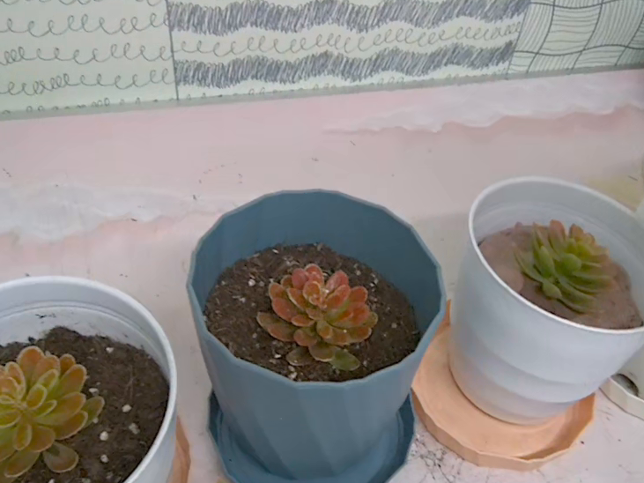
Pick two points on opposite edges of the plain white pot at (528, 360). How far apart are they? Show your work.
Real span ≈ 12.1 cm
Edge pixels: (468, 223), (617, 369)
Span in pixels = √((617 − 468)² + (369 − 223)²) = 209 px
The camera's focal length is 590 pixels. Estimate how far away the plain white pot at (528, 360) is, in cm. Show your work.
Distance from the camera = focal length × real span ÷ span in pixels = 590 × 12.1 ÷ 209 = 34.2 cm
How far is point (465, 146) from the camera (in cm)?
62.5
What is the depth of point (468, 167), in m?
0.604
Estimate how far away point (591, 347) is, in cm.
32.6
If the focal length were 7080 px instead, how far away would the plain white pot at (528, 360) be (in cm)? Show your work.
Distance from the camera = focal length × real span ÷ span in pixels = 7080 × 12.1 ÷ 209 = 409.9 cm
